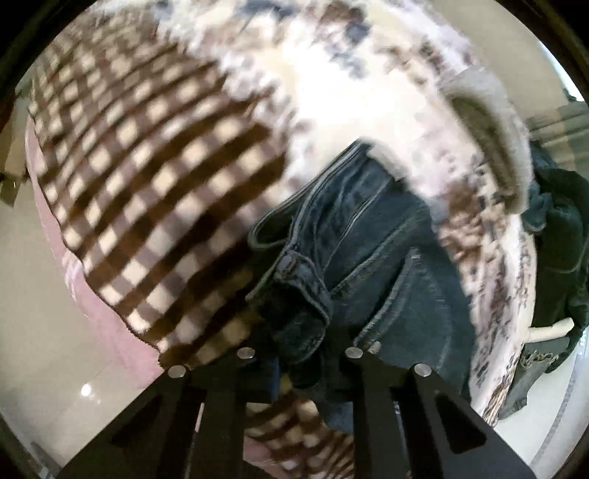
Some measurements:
Q: Checking: how far is the brown-and-cream checked blanket at (x=140, y=192) from my camera right now in centimeters?
A: Its depth is about 12 centimetres.
Q: Let me know the depth of point (x=137, y=311). I need it in centimeters.
A: About 12 centimetres from the camera.
Q: Need the farther of point (x=105, y=212) and point (x=465, y=273) from the camera.
A: Looks like point (x=465, y=273).
Q: depth from camera for point (x=382, y=131)
I need it in centimeters.
A: Its depth is about 19 centimetres.
Q: Estimate the camera's range to point (x=187, y=138). I need it in centimeters.
A: That's 14 centimetres.
